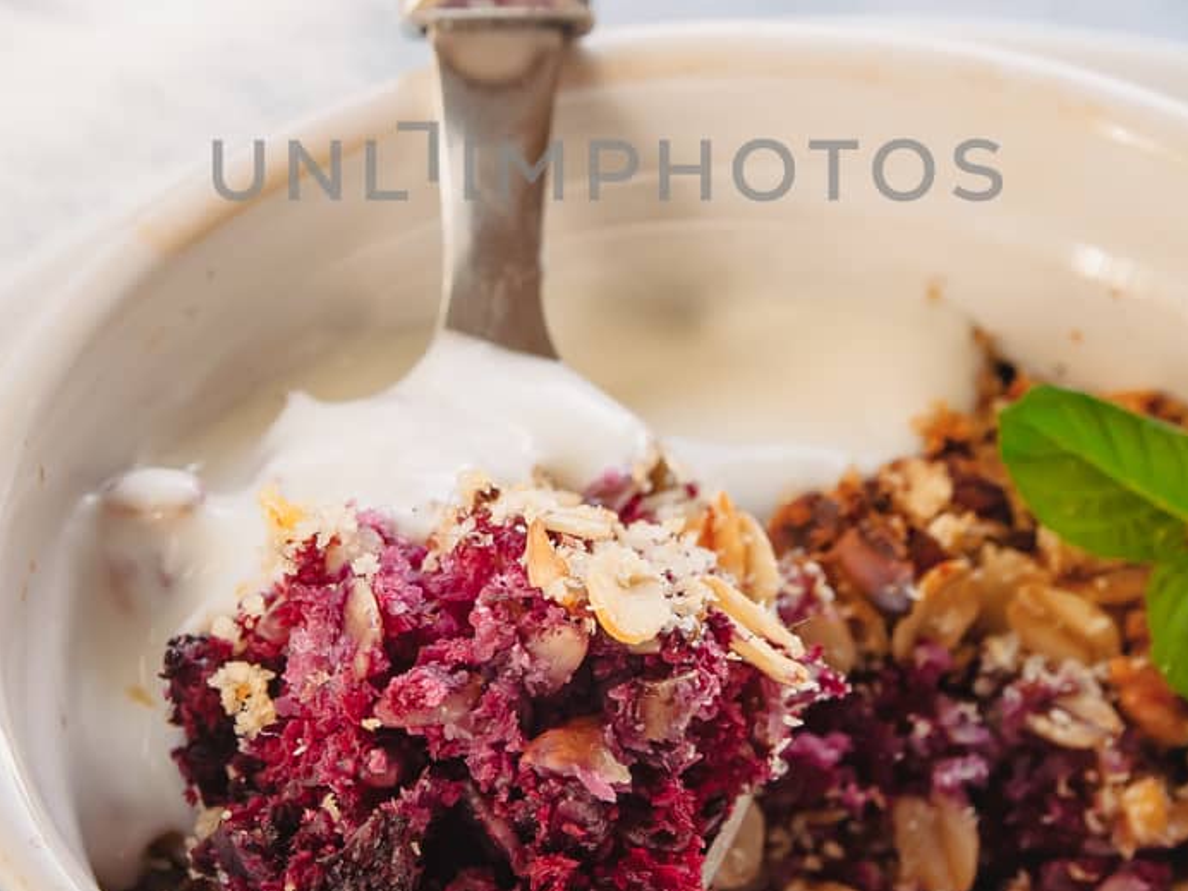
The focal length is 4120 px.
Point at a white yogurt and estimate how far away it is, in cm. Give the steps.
Position in the image: (421, 462)
Opposite edges: (74, 636), (939, 306)
Size in pixels = sqrt((939 - 74)^2 + (636 - 306)^2) = 926 px
True size ≈ 5.3 cm
Depth = focal length * true size / size in pixels = 4120 * 5.3 / 926 = 23.6 cm
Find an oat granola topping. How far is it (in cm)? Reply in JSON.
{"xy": [946, 843], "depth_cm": 23.0}
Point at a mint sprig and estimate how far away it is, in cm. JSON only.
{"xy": [1185, 545], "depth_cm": 23.4}
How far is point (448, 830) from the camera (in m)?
0.206
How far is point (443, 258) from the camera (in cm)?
24.9
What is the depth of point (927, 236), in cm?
25.3
